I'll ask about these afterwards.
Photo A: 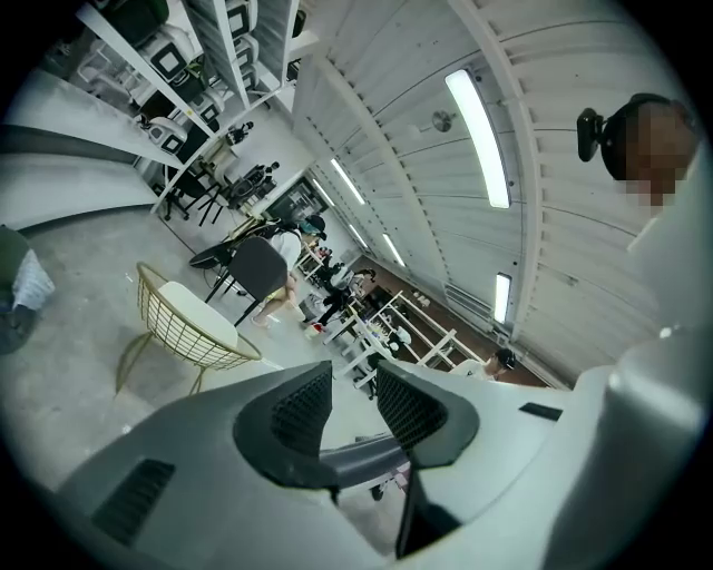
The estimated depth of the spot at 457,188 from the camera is 1.92 meters.
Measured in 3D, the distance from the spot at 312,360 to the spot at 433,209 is 3.07 meters.
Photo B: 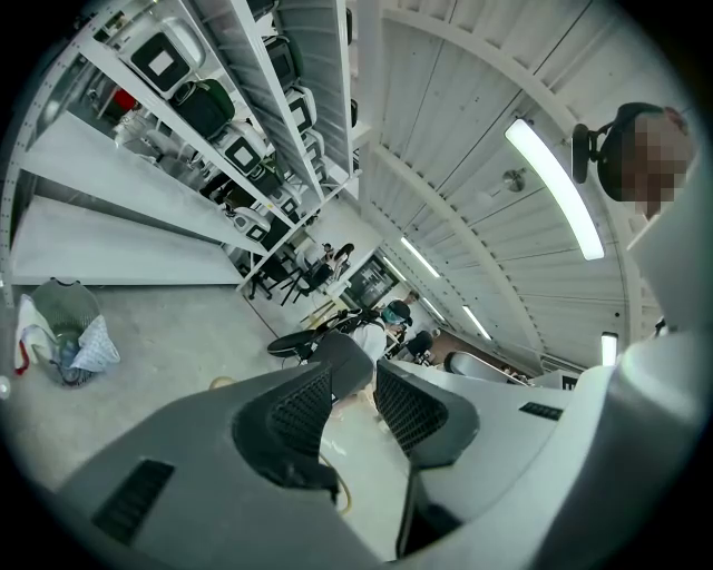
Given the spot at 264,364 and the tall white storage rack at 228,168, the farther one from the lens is the spot at 264,364.
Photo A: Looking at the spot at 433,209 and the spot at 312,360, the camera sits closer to the spot at 312,360.
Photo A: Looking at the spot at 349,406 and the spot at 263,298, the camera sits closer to the spot at 263,298.
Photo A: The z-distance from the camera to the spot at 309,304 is 2.64 meters.
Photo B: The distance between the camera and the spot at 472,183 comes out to 1.65 meters.
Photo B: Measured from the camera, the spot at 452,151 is 1.53 meters away.
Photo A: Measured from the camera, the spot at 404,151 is 2.12 meters away.
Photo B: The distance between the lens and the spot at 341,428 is 1.37 meters.
